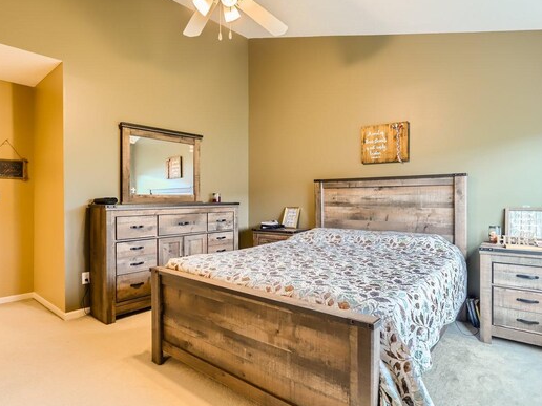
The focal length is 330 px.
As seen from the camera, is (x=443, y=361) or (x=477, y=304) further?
(x=477, y=304)

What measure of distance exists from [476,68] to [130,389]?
3982 mm

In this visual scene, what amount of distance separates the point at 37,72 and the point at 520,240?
16.4ft

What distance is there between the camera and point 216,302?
197 cm

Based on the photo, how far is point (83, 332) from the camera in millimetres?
2984

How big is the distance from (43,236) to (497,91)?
4970 millimetres

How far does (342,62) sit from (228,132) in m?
1.85

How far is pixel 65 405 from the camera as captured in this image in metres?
1.92

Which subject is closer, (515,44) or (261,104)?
(515,44)

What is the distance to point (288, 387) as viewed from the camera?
5.36 feet

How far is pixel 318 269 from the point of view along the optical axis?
2199 millimetres

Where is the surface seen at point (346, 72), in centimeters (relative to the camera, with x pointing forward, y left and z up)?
(404, -93, 161)

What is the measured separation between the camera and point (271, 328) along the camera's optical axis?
5.58 ft

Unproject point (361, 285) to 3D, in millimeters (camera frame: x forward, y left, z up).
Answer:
(1773, -495, -451)

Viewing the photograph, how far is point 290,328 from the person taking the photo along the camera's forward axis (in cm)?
162

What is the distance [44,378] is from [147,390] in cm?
76

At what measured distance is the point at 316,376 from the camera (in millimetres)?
1521

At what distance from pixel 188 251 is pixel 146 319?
0.86 meters

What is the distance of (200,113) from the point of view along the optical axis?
4.46 meters

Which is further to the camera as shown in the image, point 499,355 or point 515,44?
point 515,44

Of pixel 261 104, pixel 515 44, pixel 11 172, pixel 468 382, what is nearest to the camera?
pixel 468 382

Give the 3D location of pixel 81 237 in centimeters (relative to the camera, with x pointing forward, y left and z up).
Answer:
(338, 192, -35)

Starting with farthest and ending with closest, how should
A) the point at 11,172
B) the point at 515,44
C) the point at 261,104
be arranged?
the point at 261,104 > the point at 11,172 > the point at 515,44
